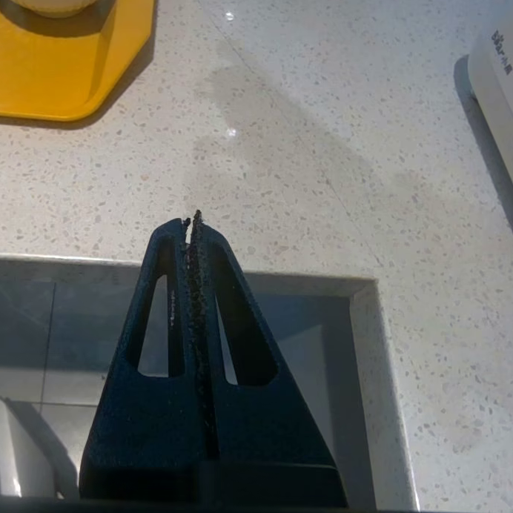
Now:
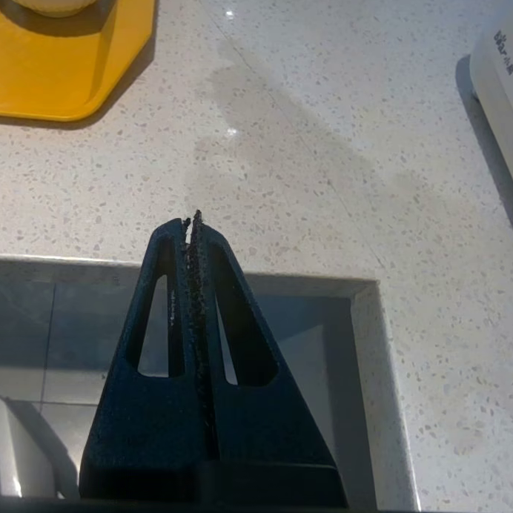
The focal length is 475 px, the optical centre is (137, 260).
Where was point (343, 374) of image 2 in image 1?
[342, 373]
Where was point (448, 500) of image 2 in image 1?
[447, 498]
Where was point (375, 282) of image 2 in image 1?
[374, 281]
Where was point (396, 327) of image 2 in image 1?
[395, 326]
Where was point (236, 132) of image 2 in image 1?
[235, 132]
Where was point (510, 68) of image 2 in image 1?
[507, 68]
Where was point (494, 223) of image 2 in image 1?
[493, 222]
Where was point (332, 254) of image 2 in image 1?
[331, 253]
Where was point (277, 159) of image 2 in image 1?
[276, 158]
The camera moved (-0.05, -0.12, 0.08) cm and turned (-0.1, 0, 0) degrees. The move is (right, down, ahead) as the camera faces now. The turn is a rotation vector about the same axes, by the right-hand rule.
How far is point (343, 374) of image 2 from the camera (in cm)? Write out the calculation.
In image 1: (342, 373)
Lens distortion: small
Without the rotation = (342, 373) rotated by (0.1, 0, 0) degrees = (342, 372)
Shift in y = 372 − 374 = -2 px, too small to triangulate
Depth ≈ 37.3 cm
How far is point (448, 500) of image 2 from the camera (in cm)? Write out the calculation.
In image 1: (447, 498)
Lens distortion: too large to triangulate
Depth ≈ 24.1 cm
